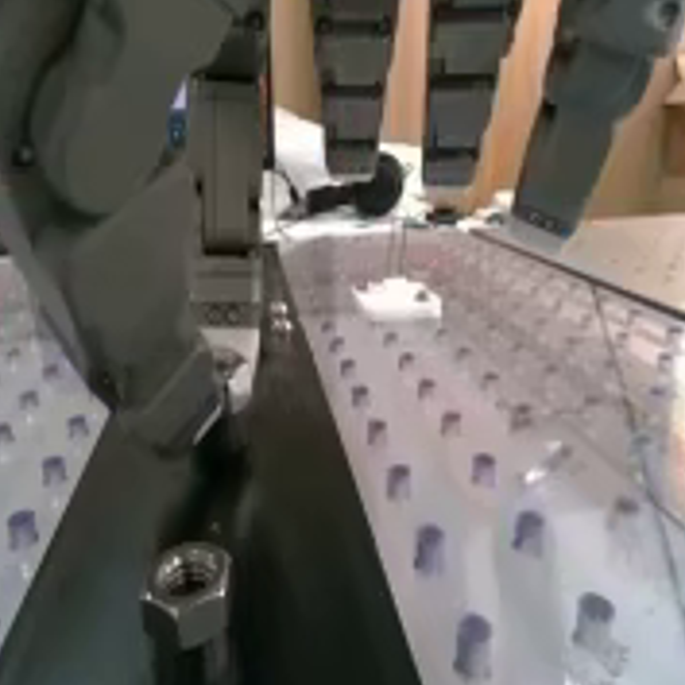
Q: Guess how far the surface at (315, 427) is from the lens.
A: 0.153 meters.
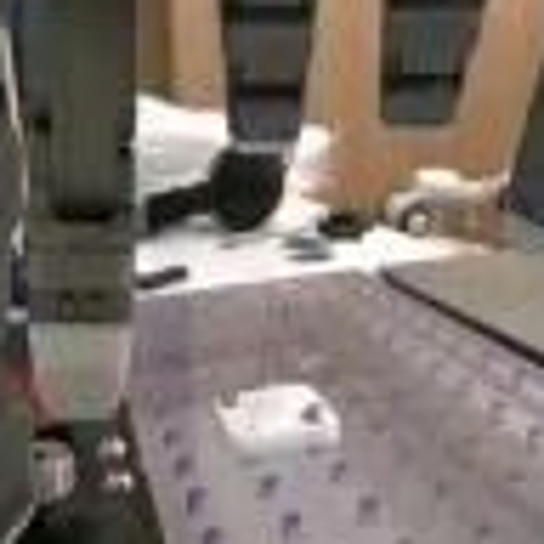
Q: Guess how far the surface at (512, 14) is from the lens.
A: 3.064 meters.
